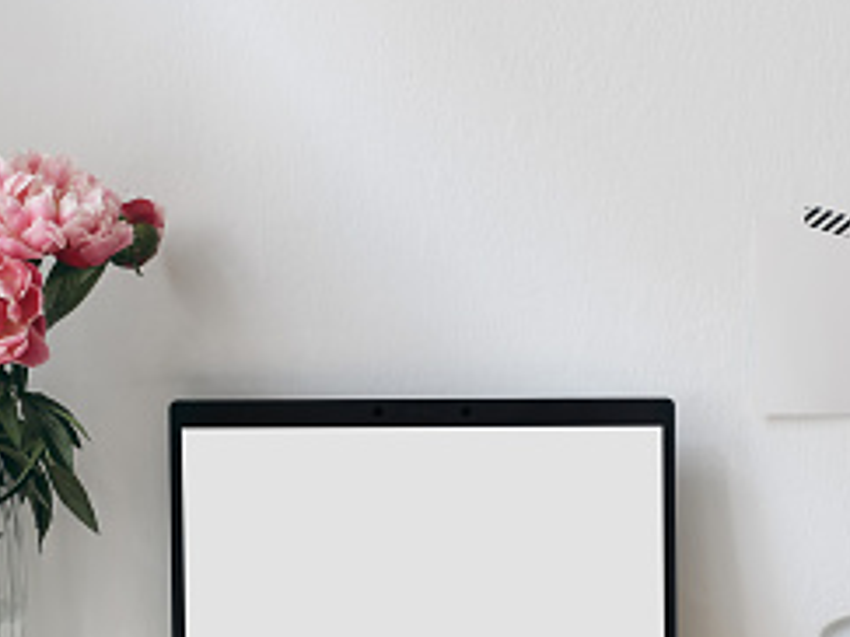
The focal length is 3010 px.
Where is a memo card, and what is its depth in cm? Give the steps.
Location: (823, 313)
Edge pixels: (823, 208), (823, 411)
Apparent span = 411 − 208 = 203 px
Physical span ≈ 14.6 cm
Distance = focal length × physical span / apparent span = 3010 × 14.6 / 203 = 216.5 cm
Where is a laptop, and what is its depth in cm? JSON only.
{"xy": [421, 631], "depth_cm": 214.2}
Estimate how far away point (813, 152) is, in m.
2.15
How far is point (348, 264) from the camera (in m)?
2.17
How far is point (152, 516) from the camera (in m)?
2.19
